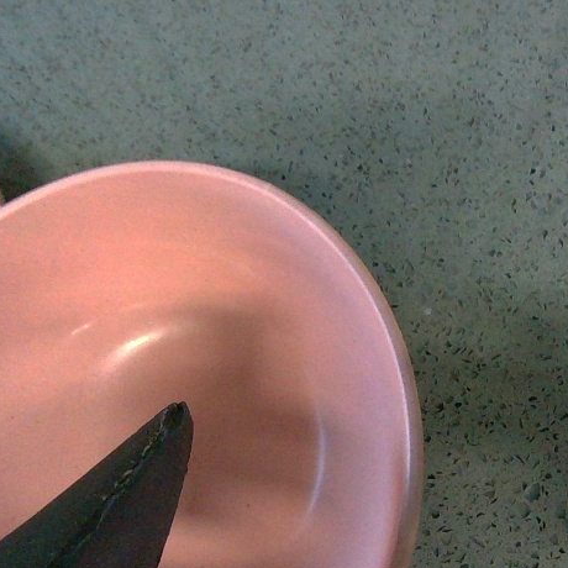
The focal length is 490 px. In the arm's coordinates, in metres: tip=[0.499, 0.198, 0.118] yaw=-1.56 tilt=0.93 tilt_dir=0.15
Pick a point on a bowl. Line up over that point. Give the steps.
Bowl: at (131, 289)
Going straight down, the gripper lands at: (372, 412)
Gap right in the image ≈ -0.081 m
Gap up in the image ≈ 0.046 m
Image right, in the arm's axes = (cos(yaw), sin(yaw)) = (cos(-1.56), sin(-1.56)) = (0.011, -1.000)
Image up, in the arm's axes = (-sin(yaw), cos(yaw)) = (1.000, 0.011)
Move = gap right · image right + gap up · image up = -0.081 · (0.011, -1.000) + 0.046 · (1.000, 0.011) = (0.045, 0.082) m
Target = tip + move = (0.499, 0.198) + (0.045, 0.082) = (0.544, 0.280) m
Distance to move = √(0.045² + 0.082²) = 0.094 m
Lined up to begin with (within 0.02 m)? 0.094 ≥ 0.02, so no
